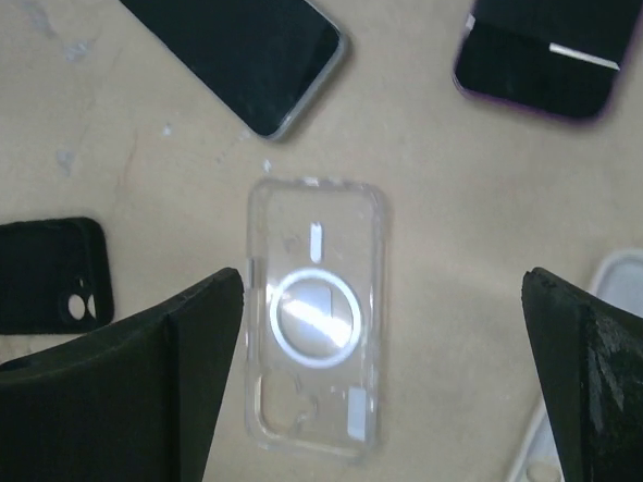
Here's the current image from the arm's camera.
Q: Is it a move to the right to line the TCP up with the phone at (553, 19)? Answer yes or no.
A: yes
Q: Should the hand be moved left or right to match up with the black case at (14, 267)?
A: left
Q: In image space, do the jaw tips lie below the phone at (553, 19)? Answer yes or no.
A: yes
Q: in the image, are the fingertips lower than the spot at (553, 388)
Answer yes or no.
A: no
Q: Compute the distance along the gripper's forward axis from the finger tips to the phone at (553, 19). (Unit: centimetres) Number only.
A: 11.8
